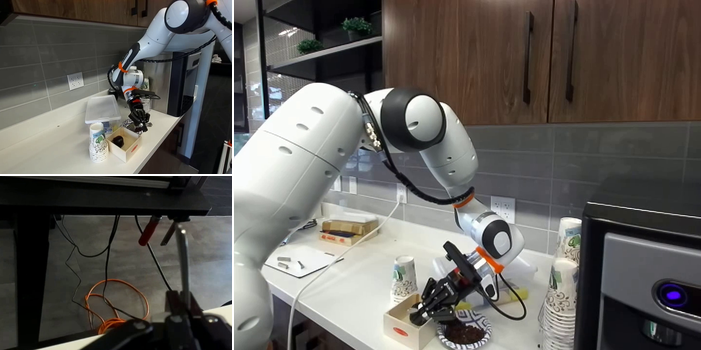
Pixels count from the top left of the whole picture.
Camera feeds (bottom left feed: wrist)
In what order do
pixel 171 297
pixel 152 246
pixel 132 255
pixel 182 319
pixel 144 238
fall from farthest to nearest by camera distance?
pixel 152 246
pixel 132 255
pixel 144 238
pixel 171 297
pixel 182 319

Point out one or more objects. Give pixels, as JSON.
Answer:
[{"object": "spoon", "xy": [183, 263]}]

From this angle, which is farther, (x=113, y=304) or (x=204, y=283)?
(x=204, y=283)

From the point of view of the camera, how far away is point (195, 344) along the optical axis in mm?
96

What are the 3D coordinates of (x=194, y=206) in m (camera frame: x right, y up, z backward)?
(0.143, 0.102, -0.475)

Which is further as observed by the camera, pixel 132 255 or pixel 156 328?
pixel 132 255

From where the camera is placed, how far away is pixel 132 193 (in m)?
0.437

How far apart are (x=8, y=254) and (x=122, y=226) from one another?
709 millimetres

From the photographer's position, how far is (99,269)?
1.412 m

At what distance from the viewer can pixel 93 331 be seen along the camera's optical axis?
1.118m

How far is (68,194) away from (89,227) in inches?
48.41

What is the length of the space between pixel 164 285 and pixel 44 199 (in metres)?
1.179

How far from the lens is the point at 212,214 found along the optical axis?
2.136 meters

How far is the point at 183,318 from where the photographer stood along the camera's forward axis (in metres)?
0.127

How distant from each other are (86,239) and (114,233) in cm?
54.6

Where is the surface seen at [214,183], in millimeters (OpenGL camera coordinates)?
(940, 758, -2505)

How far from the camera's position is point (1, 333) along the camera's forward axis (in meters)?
1.070

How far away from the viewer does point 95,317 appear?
1211mm
